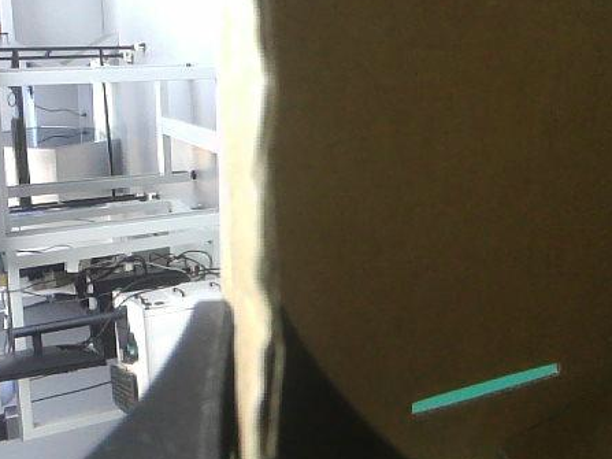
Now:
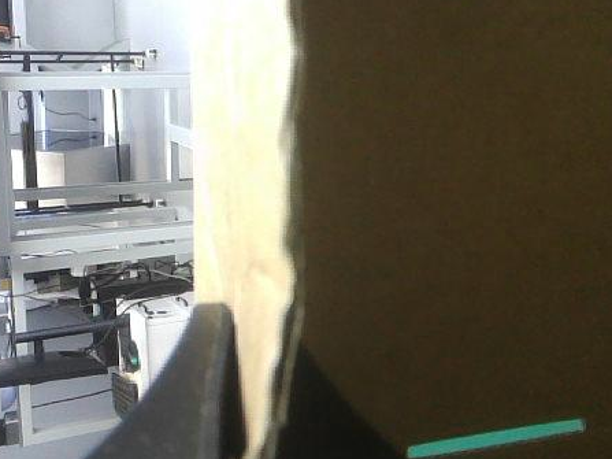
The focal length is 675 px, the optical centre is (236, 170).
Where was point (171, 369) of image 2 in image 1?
on the gripper
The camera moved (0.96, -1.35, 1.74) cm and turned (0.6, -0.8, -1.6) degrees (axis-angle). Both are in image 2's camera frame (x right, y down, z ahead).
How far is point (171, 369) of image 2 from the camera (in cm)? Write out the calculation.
Match in image 1: it moves with the camera, so can't triangulate
Estimated depth ~ 9.1 cm
